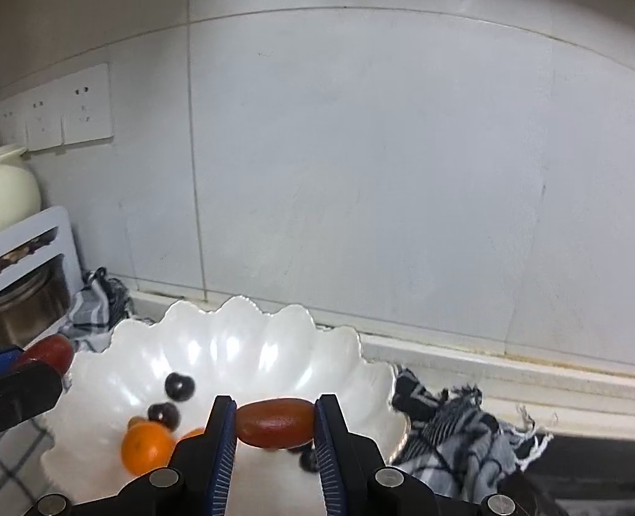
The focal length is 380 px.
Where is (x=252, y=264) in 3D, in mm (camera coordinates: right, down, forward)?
(-69, 7, 396)

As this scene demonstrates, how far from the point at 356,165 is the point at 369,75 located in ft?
0.27

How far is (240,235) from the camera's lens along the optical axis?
0.39 m

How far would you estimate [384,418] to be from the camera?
26.8 centimetres

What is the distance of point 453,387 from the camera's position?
366 millimetres

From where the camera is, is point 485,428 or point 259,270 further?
point 259,270

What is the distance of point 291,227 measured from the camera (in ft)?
1.21

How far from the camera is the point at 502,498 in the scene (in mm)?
64

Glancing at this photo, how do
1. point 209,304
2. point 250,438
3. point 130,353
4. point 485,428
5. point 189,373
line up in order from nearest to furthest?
1. point 250,438
2. point 485,428
3. point 130,353
4. point 189,373
5. point 209,304

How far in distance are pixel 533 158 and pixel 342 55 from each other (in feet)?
0.60

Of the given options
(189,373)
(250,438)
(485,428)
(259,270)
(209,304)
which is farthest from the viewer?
(209,304)

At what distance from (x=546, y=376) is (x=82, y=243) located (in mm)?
597

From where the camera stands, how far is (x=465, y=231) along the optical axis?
1.067ft

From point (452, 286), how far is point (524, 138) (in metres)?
0.15

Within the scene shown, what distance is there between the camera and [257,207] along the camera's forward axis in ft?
1.21

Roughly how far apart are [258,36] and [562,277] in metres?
0.36

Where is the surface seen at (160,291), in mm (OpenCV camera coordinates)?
(-196, 40, 443)

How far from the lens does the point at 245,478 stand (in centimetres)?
25.6

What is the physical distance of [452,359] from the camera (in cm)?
36.1

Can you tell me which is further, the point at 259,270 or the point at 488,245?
the point at 259,270

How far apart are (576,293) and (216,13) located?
43.5 cm

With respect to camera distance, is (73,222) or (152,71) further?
(73,222)

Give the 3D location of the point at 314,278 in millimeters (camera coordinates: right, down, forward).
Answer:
(-3, 20, 383)
